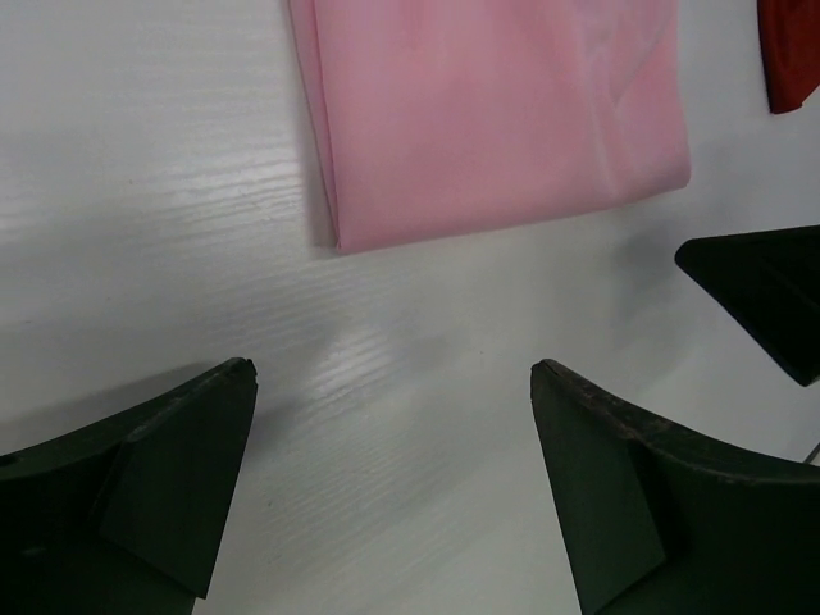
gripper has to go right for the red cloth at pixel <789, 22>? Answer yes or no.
yes
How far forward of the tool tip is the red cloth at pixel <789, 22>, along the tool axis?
316 mm
